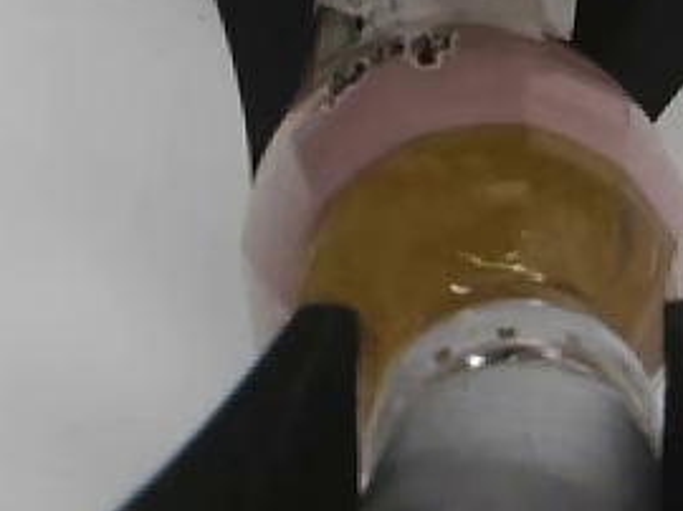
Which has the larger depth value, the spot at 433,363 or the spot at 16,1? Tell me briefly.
My answer is the spot at 16,1.
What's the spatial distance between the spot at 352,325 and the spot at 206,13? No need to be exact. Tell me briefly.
Roughly 0.22 metres.
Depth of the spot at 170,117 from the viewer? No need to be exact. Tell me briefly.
About 0.33 metres.
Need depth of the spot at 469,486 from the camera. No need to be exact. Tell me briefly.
It's about 0.11 metres away.
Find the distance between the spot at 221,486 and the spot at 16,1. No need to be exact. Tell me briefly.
Somewhere around 0.25 metres.
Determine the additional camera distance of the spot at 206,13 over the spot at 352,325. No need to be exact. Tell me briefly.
The spot at 206,13 is farther by 0.21 metres.
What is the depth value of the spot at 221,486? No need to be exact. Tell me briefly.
0.09 metres.
